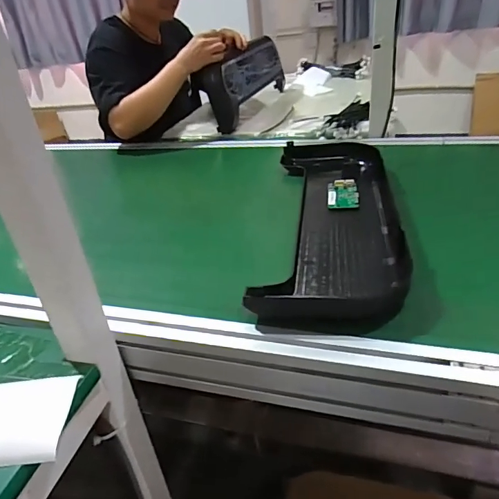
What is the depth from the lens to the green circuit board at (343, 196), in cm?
72.6
